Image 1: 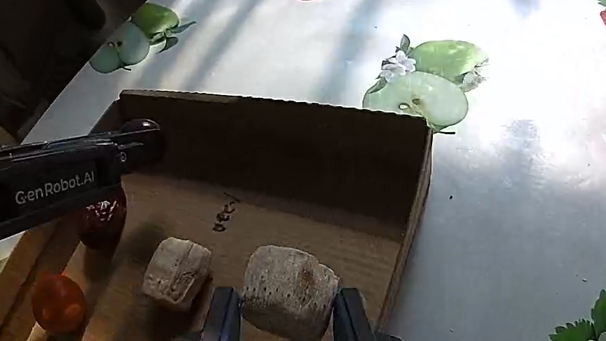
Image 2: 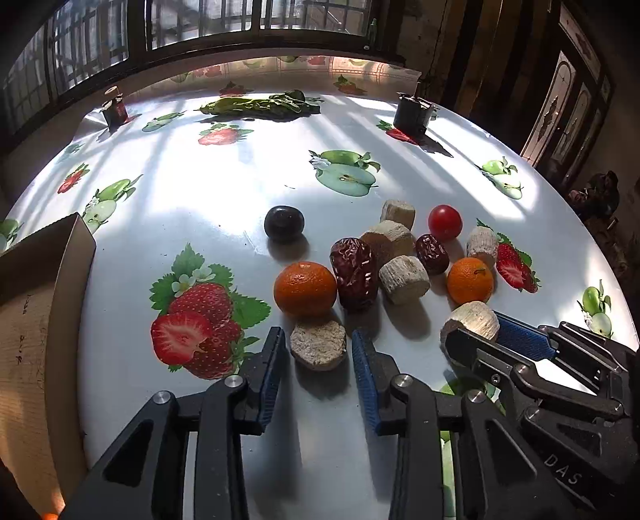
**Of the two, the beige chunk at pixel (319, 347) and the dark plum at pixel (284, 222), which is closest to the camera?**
the beige chunk

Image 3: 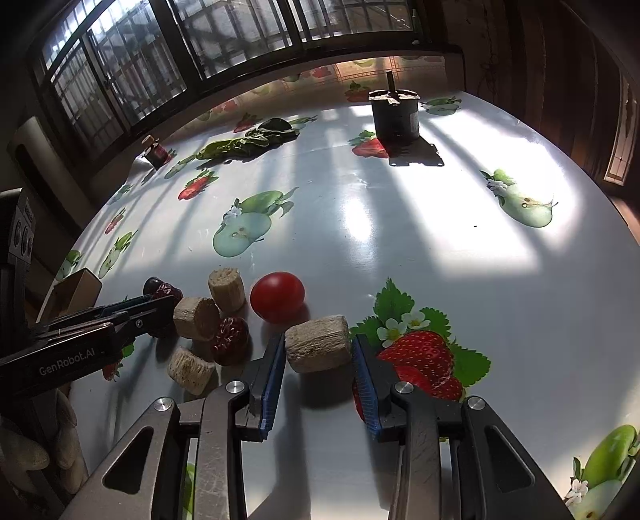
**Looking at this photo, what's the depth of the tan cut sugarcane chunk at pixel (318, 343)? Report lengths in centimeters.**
11.1 cm

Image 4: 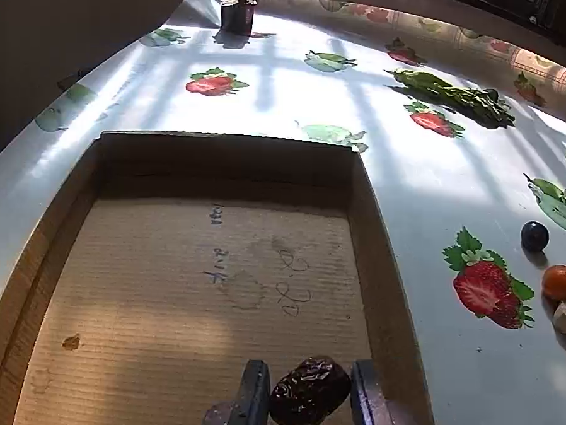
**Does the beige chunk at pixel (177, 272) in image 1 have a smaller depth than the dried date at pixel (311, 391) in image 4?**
no

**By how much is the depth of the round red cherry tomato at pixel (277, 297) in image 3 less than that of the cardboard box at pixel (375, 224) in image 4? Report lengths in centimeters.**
10.4 cm

